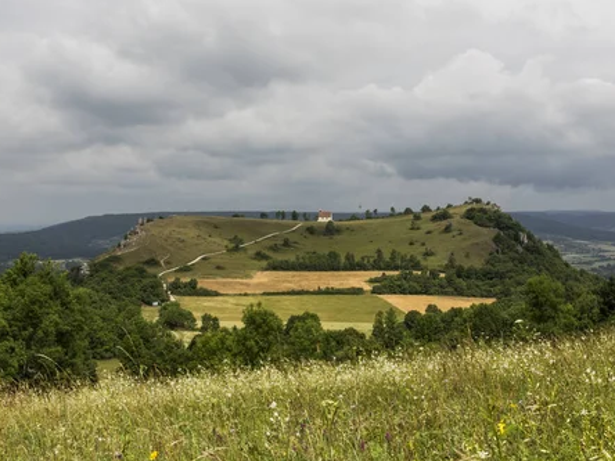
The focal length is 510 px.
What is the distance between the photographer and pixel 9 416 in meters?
8.42

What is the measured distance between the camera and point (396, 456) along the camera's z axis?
186 inches

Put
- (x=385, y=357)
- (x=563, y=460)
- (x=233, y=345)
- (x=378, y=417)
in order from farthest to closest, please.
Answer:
1. (x=233, y=345)
2. (x=385, y=357)
3. (x=378, y=417)
4. (x=563, y=460)

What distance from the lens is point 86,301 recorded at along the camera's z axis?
2289 inches

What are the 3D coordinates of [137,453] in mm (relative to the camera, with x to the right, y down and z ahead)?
(-1700, 2249, 5307)

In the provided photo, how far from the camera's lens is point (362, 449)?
442 centimetres

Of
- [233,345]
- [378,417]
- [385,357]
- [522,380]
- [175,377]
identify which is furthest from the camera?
[233,345]

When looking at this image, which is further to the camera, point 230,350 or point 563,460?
point 230,350

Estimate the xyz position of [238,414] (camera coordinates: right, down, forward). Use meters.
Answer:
(-0.93, 2.53, 7.15)

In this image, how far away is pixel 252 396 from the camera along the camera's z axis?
795cm

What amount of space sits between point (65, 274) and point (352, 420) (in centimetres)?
5645

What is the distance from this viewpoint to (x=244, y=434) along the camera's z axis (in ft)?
19.2

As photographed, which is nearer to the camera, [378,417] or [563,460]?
[563,460]

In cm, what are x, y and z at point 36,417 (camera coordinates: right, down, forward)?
(-414, 287, 818)

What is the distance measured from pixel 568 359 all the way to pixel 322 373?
441 cm

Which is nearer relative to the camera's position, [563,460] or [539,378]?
[563,460]

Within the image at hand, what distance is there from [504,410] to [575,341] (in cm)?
603

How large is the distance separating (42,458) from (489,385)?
5376 millimetres

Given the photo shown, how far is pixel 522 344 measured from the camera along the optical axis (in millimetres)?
11260

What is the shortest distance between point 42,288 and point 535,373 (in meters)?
52.2

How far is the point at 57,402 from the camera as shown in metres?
9.29

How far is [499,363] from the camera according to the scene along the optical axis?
316 inches

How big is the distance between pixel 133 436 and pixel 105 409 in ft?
6.76
